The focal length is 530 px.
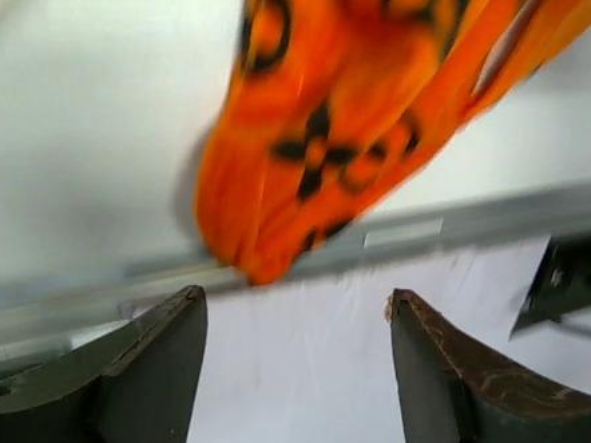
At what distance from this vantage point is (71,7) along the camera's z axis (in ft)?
0.78

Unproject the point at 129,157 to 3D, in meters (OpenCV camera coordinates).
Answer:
(-0.087, -0.033, 0.279)

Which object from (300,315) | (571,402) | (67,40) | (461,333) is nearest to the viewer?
(571,402)

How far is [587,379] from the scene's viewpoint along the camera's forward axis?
26.53 inches

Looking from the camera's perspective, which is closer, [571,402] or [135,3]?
[571,402]

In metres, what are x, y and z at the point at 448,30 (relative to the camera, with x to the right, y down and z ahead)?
(0.071, -0.089, 0.244)

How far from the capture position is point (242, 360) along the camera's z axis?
1.249 feet

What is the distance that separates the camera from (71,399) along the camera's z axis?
0.238ft

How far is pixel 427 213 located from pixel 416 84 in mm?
164

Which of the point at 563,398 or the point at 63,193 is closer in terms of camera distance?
the point at 563,398

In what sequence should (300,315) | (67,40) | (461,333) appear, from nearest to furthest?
(461,333)
(67,40)
(300,315)

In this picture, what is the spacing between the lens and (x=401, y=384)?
0.410 feet

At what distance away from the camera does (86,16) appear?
0.24m

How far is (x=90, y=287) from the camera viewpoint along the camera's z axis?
1.002ft

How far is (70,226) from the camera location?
283mm

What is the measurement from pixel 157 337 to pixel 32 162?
0.627ft

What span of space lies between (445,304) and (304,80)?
0.858 feet

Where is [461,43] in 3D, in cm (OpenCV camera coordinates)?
(8.5, -9.0, 26.6)

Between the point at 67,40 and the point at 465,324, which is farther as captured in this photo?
the point at 465,324

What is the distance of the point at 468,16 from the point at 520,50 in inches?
2.89

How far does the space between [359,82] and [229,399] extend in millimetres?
257

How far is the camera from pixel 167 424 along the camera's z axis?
112 millimetres

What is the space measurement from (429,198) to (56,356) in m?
0.27
